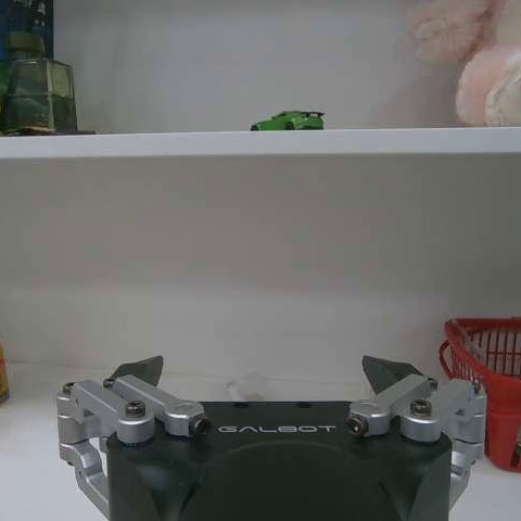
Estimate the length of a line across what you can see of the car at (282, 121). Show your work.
True size ~ 6.6 cm
Edges: (259, 121), (323, 121)
Size in pixels = 323 - 259 = 64 px
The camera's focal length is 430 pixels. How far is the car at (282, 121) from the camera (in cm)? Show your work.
Depth = focal length * true size / size in pixels = 430 * 6.6 / 64 = 44.3 cm
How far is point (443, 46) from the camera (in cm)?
40.4
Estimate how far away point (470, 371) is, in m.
0.47
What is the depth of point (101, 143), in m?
0.36
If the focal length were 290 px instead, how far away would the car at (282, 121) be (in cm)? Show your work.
Depth = focal length * true size / size in pixels = 290 * 6.6 / 64 = 29.9 cm
